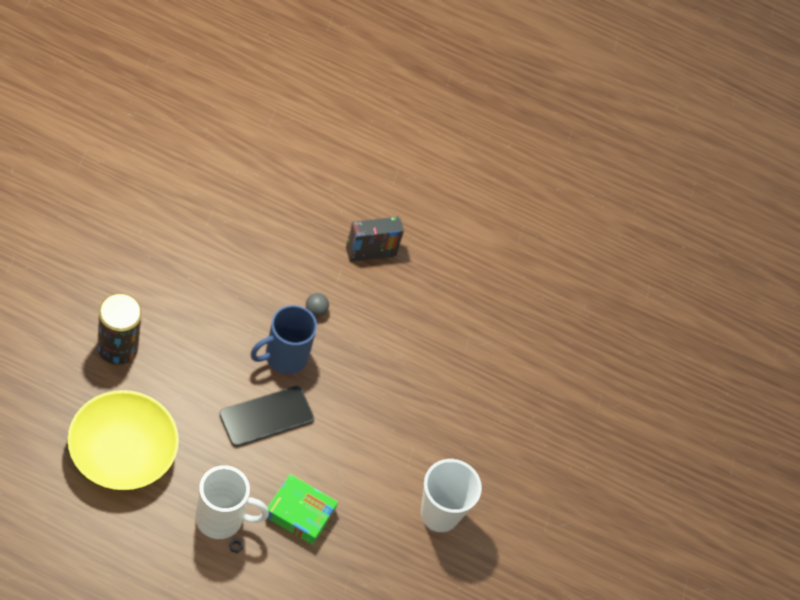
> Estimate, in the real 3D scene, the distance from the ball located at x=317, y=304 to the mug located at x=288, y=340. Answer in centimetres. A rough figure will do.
8 cm.
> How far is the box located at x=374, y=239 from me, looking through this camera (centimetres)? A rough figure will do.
314 cm.
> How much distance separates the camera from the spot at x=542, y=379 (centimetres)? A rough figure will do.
313 cm.
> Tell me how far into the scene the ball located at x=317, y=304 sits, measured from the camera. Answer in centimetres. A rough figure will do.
309 cm.
